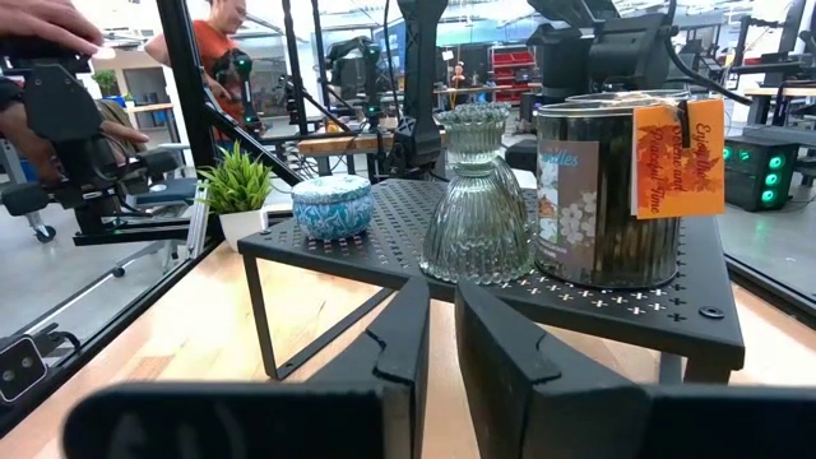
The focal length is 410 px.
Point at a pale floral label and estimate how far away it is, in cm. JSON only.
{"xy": [568, 158], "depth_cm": 20.2}
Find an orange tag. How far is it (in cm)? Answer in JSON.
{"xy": [678, 180], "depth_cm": 18.2}
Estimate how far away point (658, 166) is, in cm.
18.2
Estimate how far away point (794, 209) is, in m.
3.197
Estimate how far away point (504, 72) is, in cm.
348.1
